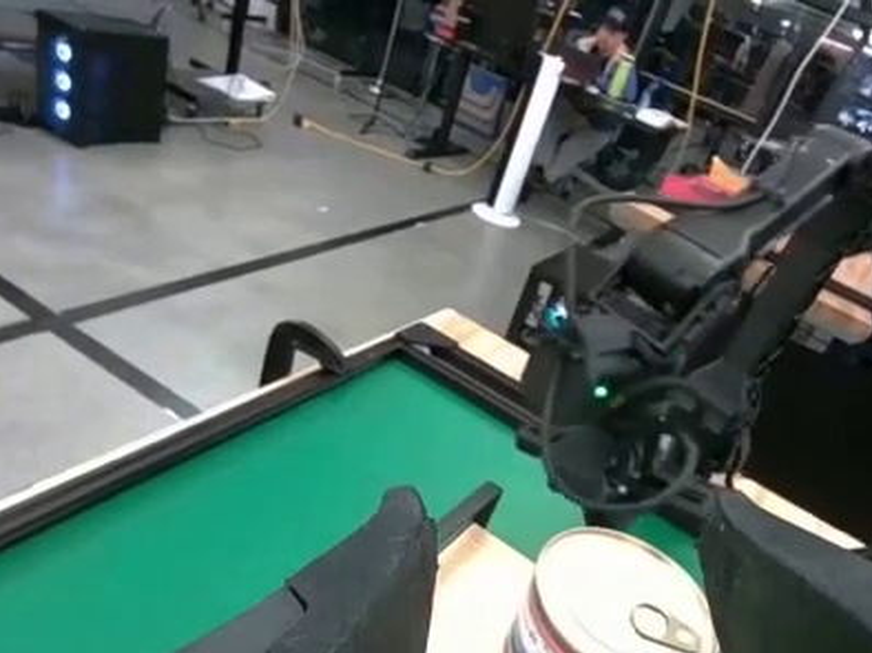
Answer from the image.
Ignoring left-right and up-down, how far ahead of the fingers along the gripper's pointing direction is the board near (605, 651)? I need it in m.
Looks like 0.144 meters.

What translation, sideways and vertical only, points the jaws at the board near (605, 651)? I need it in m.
The move is 0.032 meters right and 0.138 meters down.

